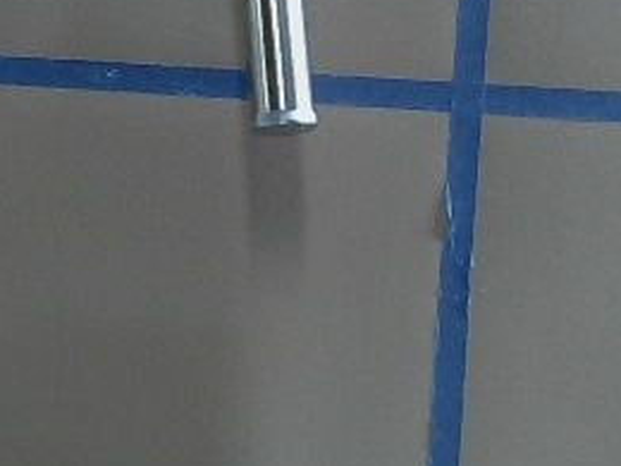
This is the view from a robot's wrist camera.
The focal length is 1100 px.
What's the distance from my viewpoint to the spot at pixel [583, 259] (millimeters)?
367mm

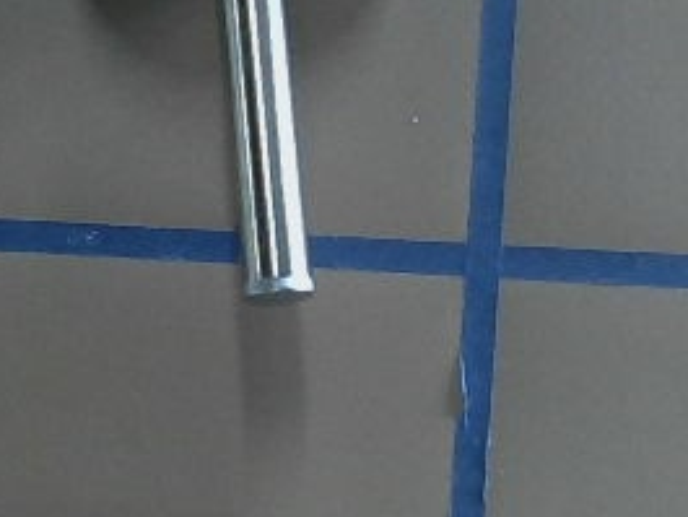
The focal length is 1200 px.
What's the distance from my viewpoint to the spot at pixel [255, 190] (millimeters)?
310mm

